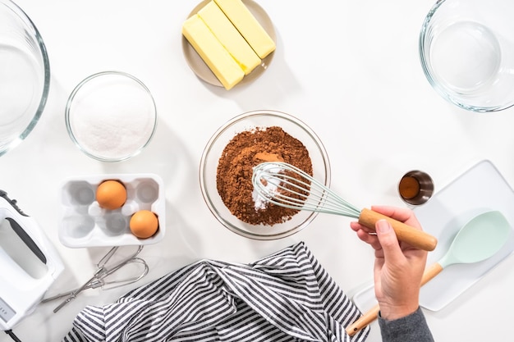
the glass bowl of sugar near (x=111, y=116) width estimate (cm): 13.4
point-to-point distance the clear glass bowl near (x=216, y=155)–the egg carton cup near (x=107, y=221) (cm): 18.8
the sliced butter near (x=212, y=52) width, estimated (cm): 3.4
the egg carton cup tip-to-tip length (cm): 15.1
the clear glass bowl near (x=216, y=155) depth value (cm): 107.0
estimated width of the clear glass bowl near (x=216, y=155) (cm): 19.5
